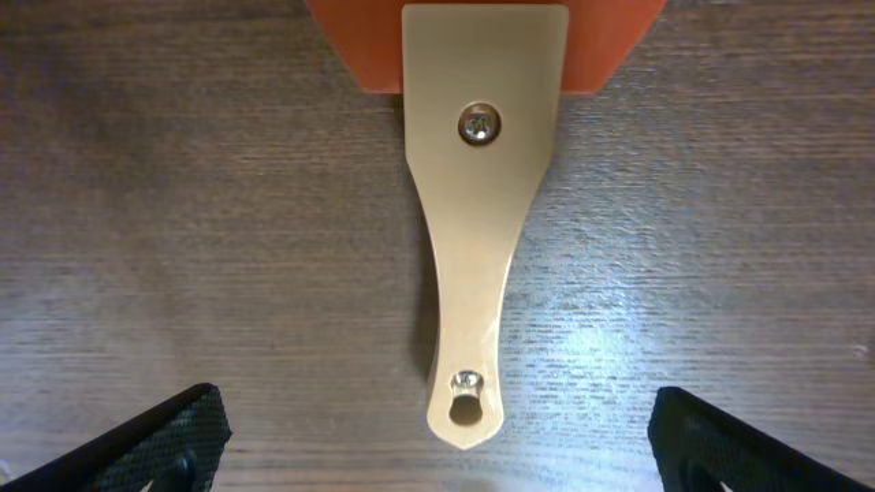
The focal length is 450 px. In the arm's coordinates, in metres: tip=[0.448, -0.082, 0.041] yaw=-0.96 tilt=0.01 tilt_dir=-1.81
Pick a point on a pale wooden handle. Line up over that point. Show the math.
Pale wooden handle: at (481, 246)
Going straight down, the gripper lands at: (433, 322)
Error right in the image ≈ 0.012 m
Error up in the image ≈ 0.023 m
Image right, in the arm's axes = (cos(yaw), sin(yaw)) = (cos(-0.96), sin(-0.96)) = (0.574, -0.819)
Image up, in the arm's axes = (-sin(yaw), cos(yaw)) = (0.819, 0.574)
Move = error right × image right + error up × image up = 0.012 × (0.574, -0.819) + 0.023 × (0.819, 0.574) = (0.026, 0.003) m
Target = tip + move = (0.448, -0.082) + (0.026, 0.003) = (0.474, -0.079) m
Length of the move = √(0.026² + 0.003²) = 0.026 m
Already lined up (within 0.02 m)? 0.026 ≥ 0.02, so no
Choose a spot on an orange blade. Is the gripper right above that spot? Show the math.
Orange blade: at (357, 43)
Going straight down, the gripper lands at: (433, 322)
Error right in the image ≈ -0.016 m
Error up in the image ≈ 0.071 m
Image right, in the arm's axes = (cos(yaw), sin(yaw)) = (cos(-0.96), sin(-0.96)) = (0.574, -0.819)
Image up, in the arm's axes = (-sin(yaw), cos(yaw)) = (0.819, 0.574)
Move = error right × image right + error up × image up = -0.016 × (0.574, -0.819) + 0.071 × (0.819, 0.574) = (0.049, 0.054) m
Target = tip + move = (0.448, -0.082) + (0.049, 0.054) = (0.497, -0.028) m
Length of the move = √(0.049² + 0.054²) = 0.073 m
Lined up (within 0.02 m)? 0.073 ≥ 0.02, so no
